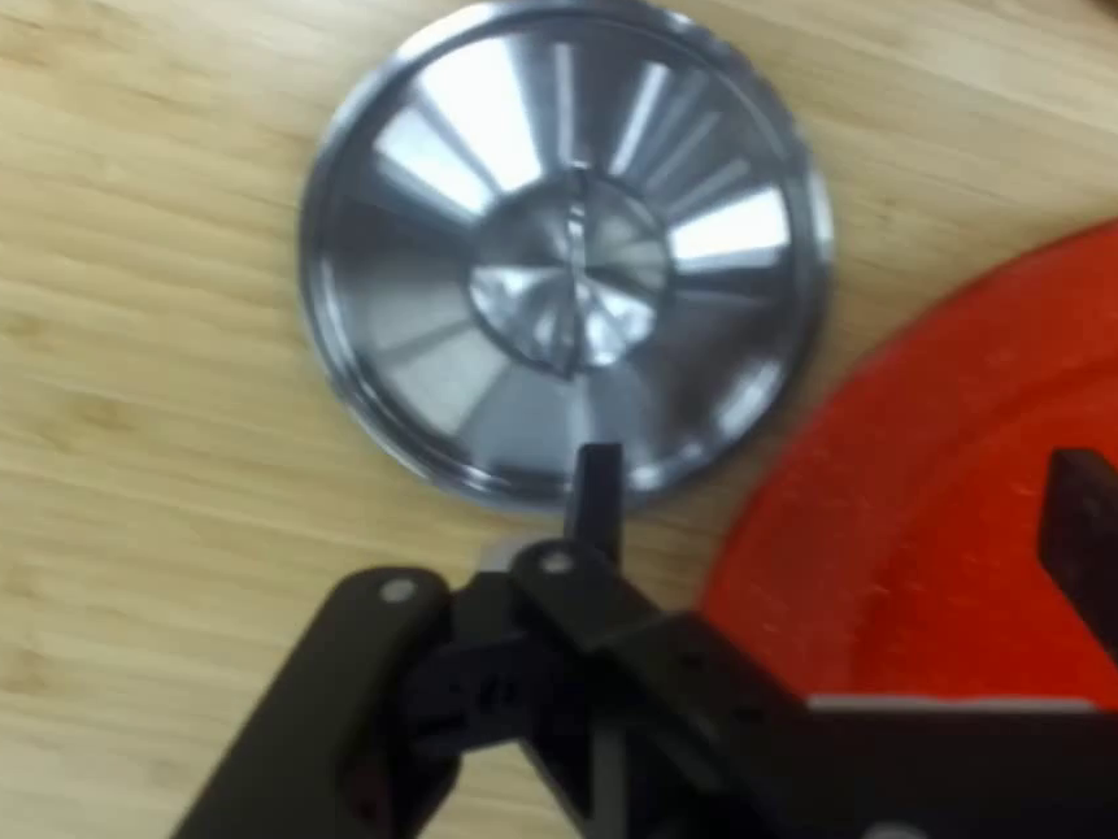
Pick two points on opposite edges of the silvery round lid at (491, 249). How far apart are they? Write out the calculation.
Physical size ≈ 12.0 cm
Edges: (300, 249), (829, 249)
Size in the image = 829 − 300 = 529 px
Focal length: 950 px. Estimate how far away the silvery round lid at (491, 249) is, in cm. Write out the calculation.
Distance from the camera = focal length × physical size ÷ size in the image = 950 × 12.0 ÷ 529 = 21.6 cm
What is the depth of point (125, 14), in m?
0.201
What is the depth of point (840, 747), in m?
0.080
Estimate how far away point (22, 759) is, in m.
0.244
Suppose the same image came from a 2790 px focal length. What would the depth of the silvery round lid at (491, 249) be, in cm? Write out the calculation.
Distance from the camera = focal length × physical size ÷ size in the image = 2790 × 12.0 ÷ 529 = 63.3 cm
